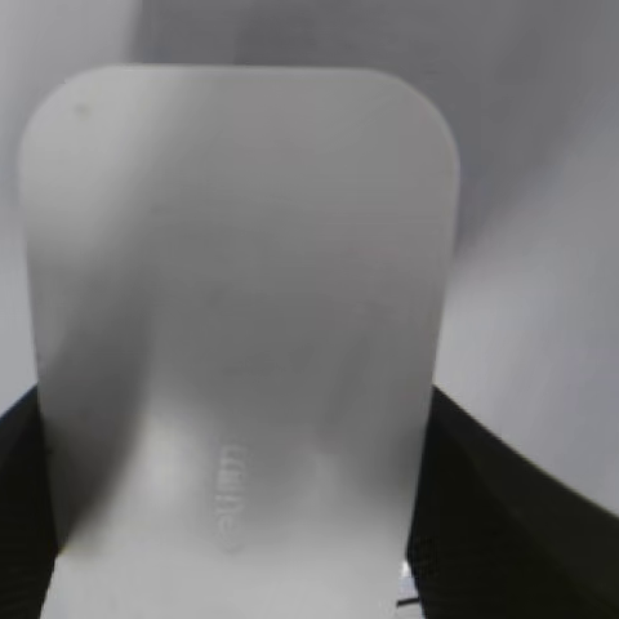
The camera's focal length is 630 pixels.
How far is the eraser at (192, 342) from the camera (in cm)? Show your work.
Physical span ~ 5.8 cm
Endpoints: (35, 342), (436, 342)
Span in pixels = 436 - 35 = 401 px
Distance from the camera = focal length * physical span / span in pixels = 630 * 5.8 / 401 = 9.1 cm
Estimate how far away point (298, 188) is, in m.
0.09
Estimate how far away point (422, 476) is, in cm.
10.0
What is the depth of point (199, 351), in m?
0.09
